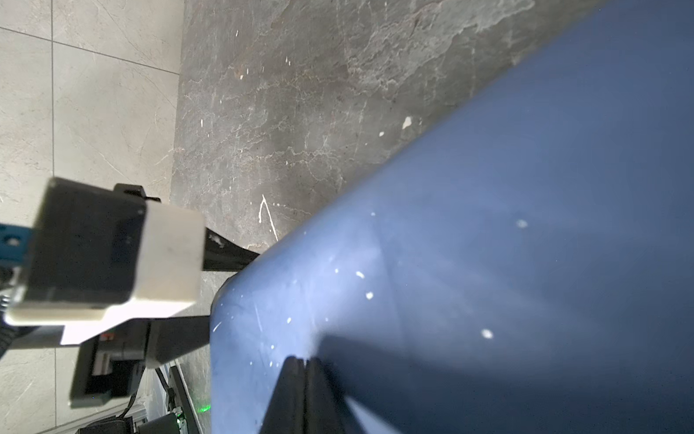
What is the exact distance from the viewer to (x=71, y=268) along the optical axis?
73mm

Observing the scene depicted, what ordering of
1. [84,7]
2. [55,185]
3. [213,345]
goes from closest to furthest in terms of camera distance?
[55,185] → [213,345] → [84,7]

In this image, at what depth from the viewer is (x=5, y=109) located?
38.8cm

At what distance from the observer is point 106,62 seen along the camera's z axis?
1.487 ft

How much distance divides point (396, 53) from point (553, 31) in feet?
0.225

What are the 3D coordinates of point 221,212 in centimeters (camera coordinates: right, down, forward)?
(-15.0, -0.4, 33.3)

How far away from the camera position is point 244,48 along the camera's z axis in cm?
28.6

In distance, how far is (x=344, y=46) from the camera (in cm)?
18.5

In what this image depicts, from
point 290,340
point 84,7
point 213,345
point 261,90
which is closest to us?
point 290,340

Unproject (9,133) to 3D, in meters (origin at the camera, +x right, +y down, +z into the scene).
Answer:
(-0.538, -0.123, 0.397)

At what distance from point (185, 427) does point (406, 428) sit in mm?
466

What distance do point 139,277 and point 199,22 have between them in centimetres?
43.6

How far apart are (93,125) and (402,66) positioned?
57.7 centimetres

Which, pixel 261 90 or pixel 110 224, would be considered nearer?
pixel 110 224

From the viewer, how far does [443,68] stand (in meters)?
0.141

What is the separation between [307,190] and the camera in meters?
0.215

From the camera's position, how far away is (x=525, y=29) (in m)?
0.119

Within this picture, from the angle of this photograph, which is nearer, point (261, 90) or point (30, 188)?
point (261, 90)

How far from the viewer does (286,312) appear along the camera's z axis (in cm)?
11.0

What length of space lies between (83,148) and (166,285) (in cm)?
57.6

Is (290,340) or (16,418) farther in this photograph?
(16,418)

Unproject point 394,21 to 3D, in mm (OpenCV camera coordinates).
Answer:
(24, -97, 158)

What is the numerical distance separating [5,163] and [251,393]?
1.973 ft
